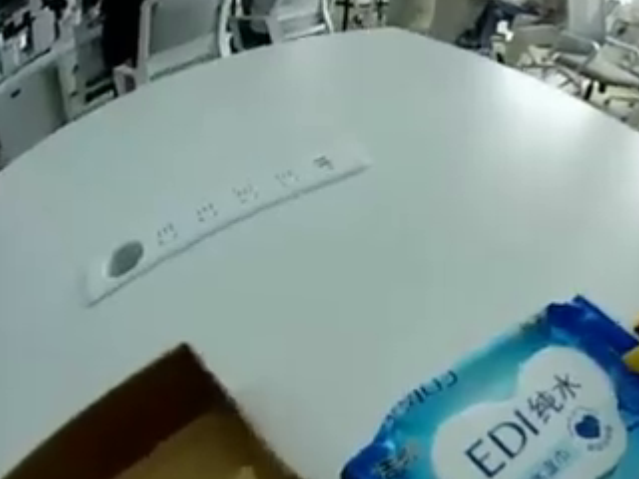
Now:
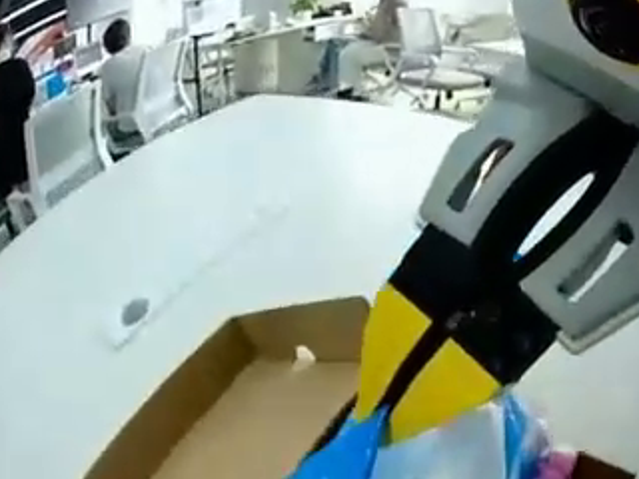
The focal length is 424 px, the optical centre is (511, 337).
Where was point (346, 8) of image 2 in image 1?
out of view
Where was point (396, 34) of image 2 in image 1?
[563, 15]
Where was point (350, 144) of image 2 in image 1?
[472, 108]
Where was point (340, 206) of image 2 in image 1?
[428, 186]
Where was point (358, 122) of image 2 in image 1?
[491, 85]
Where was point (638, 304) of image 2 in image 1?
moved
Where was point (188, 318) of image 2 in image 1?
[175, 293]
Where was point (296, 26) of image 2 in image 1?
out of view
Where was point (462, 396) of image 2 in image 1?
out of view
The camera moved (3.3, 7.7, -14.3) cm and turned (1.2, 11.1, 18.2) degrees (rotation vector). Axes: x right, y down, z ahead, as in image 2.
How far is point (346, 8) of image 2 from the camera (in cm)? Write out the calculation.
Same point in image 1: out of view, so can't triangulate
Estimated depth ≈ 302.9 cm
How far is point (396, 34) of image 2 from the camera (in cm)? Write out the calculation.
Same point in image 1: (563, 15)
Lens distortion: too large to triangulate
Estimated depth ≈ 215.4 cm
